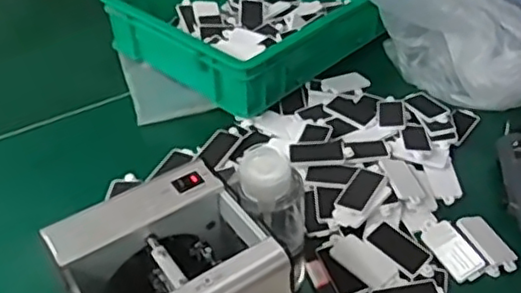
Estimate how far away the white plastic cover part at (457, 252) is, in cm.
59.9
